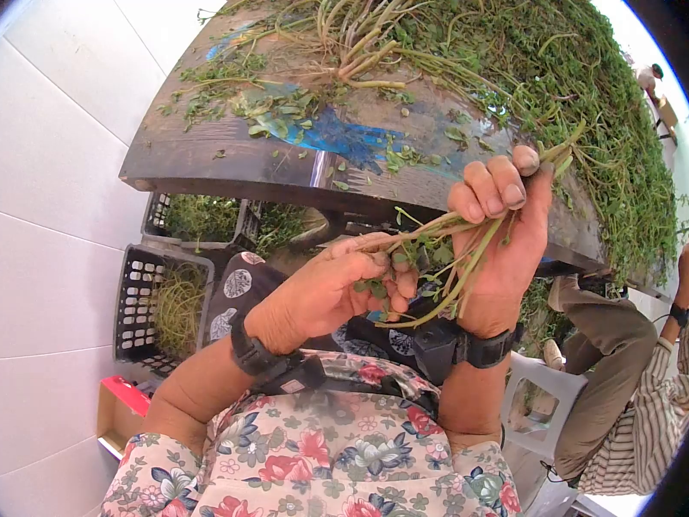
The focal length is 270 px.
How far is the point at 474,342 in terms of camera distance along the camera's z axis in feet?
0.657

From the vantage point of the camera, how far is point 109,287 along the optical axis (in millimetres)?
624

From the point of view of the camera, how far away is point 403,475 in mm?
160

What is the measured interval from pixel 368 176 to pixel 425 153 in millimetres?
64

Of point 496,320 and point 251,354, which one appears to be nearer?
point 496,320

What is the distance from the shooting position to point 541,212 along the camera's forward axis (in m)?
0.140

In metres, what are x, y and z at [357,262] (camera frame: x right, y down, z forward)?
(0.010, 0.003, 0.200)

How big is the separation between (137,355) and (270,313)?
3.015 ft

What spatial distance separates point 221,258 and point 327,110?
0.660 m

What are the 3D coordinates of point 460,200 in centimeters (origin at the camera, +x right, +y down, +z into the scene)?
(7.7, -3.8, 16.0)

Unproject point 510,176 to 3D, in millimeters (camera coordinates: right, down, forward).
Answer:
(105, -51, 137)

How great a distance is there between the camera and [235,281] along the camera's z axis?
478 mm

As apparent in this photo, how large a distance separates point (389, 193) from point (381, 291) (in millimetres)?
88

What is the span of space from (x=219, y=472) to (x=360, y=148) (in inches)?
11.77

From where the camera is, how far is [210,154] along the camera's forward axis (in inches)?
8.43

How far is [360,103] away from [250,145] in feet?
0.379

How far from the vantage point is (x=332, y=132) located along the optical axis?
0.735 feet

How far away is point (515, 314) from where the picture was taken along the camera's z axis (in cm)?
18.8

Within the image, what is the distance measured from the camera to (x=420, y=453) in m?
0.182
